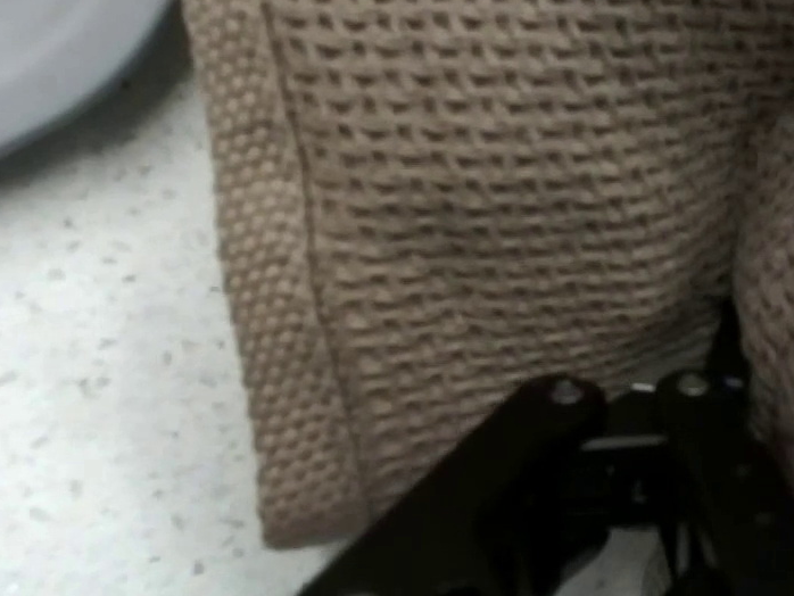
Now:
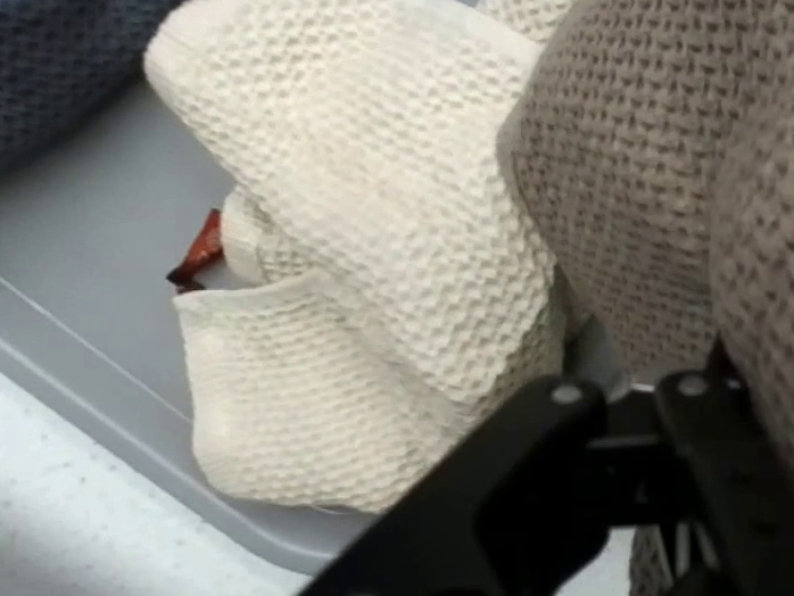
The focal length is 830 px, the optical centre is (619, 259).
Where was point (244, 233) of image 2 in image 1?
out of view
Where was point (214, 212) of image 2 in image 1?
out of view
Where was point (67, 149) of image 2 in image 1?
out of view
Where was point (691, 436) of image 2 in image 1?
on the gripper
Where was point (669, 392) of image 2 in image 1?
on the gripper
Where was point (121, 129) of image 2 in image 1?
out of view
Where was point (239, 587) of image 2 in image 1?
out of view
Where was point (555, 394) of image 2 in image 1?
on the gripper
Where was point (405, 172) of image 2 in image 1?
out of view
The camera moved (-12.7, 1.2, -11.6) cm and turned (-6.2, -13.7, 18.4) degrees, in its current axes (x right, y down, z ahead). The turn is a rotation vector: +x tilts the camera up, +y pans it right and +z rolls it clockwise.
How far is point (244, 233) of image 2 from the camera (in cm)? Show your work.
Same point in image 1: out of view, so can't triangulate
Depth by eye ~ 28.2 cm
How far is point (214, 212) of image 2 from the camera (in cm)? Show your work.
Same point in image 1: out of view, so can't triangulate
Depth by eye ~ 29.7 cm
